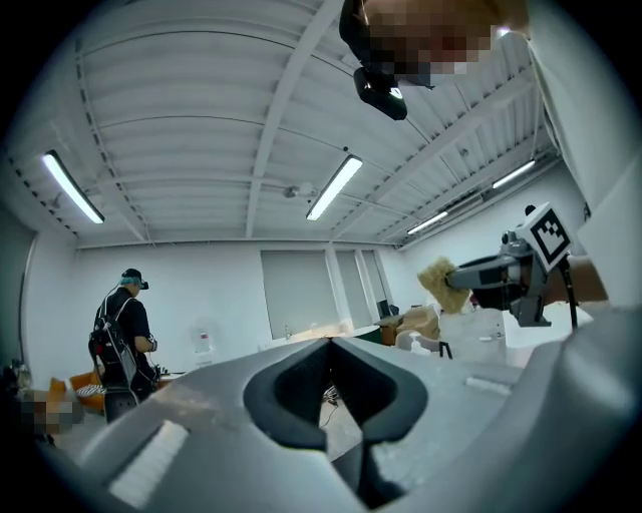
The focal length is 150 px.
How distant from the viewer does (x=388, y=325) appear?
2.932m

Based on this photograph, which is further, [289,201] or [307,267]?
[307,267]

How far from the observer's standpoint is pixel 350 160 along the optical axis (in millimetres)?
1330

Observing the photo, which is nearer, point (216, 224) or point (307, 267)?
point (216, 224)

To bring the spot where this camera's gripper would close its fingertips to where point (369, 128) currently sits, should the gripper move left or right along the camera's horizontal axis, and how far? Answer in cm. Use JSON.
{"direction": "right", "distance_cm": 47.6}

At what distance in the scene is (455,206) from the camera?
276.0 cm

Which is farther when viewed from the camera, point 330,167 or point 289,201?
point 289,201

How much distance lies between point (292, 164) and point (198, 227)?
1973 mm

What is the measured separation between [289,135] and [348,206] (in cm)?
169.0

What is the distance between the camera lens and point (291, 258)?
10.450 ft

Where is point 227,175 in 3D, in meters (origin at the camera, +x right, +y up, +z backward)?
(-1.107, 0.973, -1.421)

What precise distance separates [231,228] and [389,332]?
3764mm

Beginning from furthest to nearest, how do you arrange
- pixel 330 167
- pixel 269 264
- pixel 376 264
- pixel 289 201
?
pixel 376 264
pixel 269 264
pixel 289 201
pixel 330 167

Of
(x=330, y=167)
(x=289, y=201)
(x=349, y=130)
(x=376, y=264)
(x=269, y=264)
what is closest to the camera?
(x=349, y=130)

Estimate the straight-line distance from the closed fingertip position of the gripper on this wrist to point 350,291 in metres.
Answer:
3.624

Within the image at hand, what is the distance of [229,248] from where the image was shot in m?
2.503

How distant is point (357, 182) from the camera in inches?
82.47

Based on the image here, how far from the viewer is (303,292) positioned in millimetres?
3064

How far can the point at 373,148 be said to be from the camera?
1.527 metres

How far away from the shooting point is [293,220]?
2752mm

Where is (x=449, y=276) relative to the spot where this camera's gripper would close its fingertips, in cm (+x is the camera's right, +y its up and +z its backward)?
(19.1, 2.9, -8.8)

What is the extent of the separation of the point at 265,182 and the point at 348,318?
3004 millimetres

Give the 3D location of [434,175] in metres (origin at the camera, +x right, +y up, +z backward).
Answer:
(1.941, 1.489, -2.086)

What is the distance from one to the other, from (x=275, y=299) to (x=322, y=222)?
5.861ft

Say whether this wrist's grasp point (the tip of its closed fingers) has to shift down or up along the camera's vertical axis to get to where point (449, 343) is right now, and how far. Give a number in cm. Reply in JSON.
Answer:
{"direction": "down", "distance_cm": 143.3}

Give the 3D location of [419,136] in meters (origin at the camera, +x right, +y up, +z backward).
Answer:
(1.184, 1.536, -1.362)

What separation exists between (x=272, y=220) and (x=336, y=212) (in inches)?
47.58
